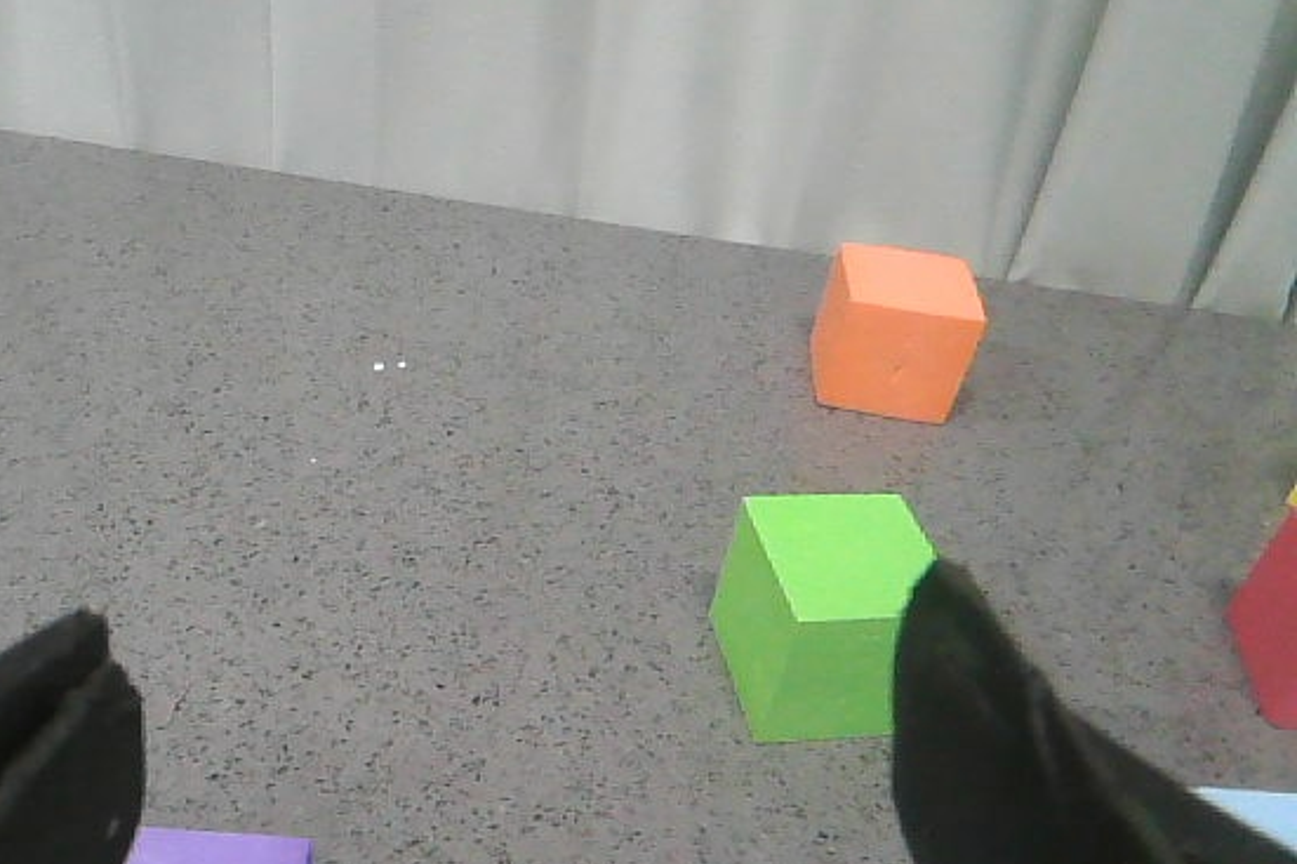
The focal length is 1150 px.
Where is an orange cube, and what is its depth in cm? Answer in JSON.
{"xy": [902, 321], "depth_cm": 53.2}
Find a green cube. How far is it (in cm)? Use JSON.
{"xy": [822, 568], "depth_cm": 38.6}
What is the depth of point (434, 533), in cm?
46.9
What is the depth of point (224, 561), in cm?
44.4
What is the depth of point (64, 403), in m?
0.51
